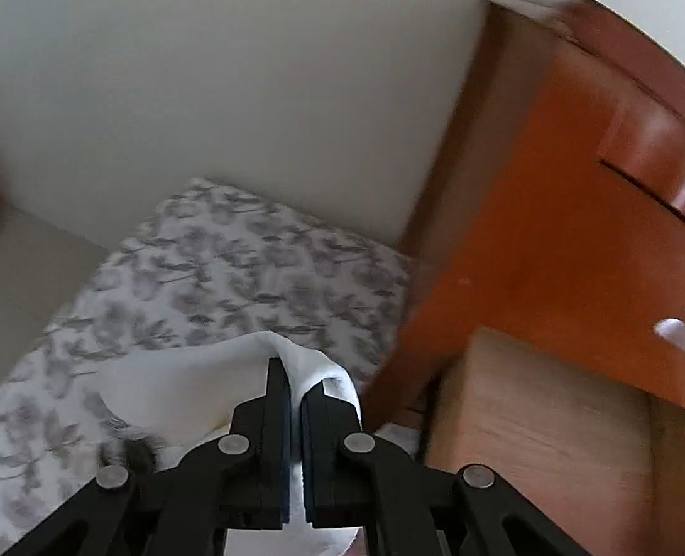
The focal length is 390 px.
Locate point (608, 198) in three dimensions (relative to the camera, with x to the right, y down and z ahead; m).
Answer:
(0.147, -0.041, 0.172)

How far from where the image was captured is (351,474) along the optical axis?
7.7 cm

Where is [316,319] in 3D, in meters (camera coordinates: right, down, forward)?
(-0.038, 0.061, 0.567)

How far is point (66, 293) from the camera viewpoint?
93.9 cm

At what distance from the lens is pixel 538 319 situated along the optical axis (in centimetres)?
24.7

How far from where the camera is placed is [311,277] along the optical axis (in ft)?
2.024

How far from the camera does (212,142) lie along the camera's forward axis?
0.676 meters

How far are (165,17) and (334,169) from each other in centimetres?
41.5

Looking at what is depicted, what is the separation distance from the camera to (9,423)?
1.099 feet

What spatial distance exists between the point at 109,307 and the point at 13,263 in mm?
868

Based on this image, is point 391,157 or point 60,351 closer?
point 60,351

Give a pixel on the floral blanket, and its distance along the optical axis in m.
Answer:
(226, 265), 0.593 m

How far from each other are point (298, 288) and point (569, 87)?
0.499m

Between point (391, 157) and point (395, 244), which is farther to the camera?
point (395, 244)

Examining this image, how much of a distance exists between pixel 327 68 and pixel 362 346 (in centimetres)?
42.1

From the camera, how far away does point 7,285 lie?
88.1 cm

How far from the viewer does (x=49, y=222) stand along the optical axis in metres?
1.063

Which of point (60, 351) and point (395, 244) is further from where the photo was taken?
point (395, 244)
